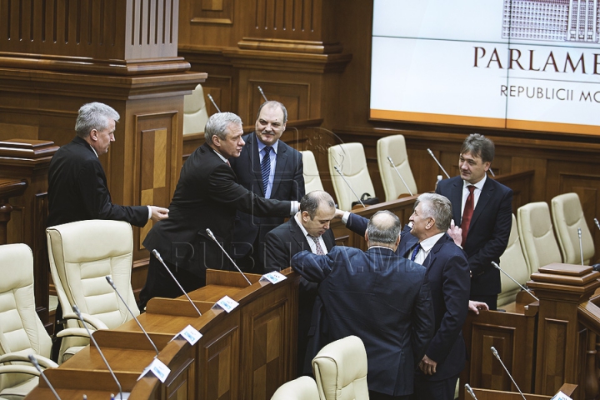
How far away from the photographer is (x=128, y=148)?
1020cm

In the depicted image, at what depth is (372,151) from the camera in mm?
16219

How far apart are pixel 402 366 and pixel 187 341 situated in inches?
62.1

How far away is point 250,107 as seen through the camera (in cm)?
1581

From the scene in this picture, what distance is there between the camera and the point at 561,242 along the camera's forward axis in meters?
13.0

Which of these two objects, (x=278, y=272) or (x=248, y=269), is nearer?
(x=278, y=272)

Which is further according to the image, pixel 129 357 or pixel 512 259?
pixel 512 259

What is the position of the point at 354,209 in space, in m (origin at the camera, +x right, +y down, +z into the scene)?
(0.33, 0.06, 11.01)

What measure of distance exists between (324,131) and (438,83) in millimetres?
1072

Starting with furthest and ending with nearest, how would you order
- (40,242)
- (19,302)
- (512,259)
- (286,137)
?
1. (286,137)
2. (512,259)
3. (40,242)
4. (19,302)

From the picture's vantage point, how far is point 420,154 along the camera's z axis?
15.8 metres

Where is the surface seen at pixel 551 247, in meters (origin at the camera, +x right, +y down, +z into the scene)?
(1.70, 0.32, 12.27)

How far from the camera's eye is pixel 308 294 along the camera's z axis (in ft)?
26.1

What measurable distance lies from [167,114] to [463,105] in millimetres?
5291

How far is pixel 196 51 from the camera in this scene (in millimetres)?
16578

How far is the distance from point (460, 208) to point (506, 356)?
1.19 meters

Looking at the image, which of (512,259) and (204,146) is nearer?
(204,146)

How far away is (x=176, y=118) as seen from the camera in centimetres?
1097

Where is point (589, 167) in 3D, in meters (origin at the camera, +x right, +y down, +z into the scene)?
(2.35, -0.26, 14.73)

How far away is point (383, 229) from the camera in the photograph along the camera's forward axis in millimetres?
7316

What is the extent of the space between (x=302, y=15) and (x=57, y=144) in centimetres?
556

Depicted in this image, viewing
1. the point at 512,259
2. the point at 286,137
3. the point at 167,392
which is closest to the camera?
the point at 167,392

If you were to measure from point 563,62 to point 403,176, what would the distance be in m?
1.65
